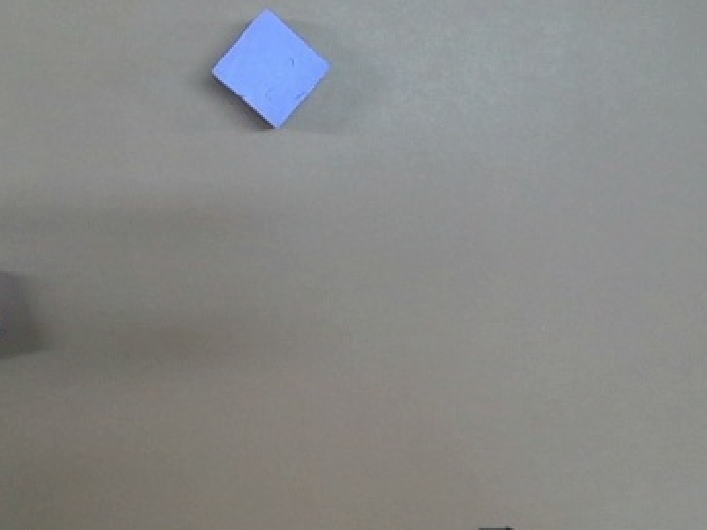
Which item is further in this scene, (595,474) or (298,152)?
(595,474)

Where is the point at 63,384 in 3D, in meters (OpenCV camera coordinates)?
(-0.239, 0.098, 0.605)

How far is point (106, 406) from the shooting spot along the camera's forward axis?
2.008 feet

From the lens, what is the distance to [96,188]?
57.9 cm

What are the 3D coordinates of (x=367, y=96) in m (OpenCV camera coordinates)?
(0.010, -0.131, 0.590)

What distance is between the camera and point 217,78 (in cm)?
57.4

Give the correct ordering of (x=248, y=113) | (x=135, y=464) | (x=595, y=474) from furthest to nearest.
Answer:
(x=595, y=474)
(x=135, y=464)
(x=248, y=113)

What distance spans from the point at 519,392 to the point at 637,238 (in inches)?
6.33

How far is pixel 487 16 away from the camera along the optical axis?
58.8cm

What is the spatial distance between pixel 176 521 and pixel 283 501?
9.3cm

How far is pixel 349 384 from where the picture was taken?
63.1cm

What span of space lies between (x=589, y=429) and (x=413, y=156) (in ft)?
0.926

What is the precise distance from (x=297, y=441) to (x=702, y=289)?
14.32 inches

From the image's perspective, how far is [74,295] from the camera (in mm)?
592

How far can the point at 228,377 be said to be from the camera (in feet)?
2.030

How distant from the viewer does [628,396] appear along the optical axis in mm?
660

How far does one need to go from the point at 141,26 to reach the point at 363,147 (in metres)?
0.193

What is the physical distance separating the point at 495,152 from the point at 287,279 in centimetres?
19.5

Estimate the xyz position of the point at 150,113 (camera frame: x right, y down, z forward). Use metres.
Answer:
(-0.157, -0.116, 0.573)

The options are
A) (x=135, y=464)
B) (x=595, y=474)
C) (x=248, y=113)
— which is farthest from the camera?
(x=595, y=474)

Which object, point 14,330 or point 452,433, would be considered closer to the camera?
point 14,330

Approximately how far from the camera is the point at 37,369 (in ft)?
1.969

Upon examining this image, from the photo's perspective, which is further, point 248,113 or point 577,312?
point 577,312
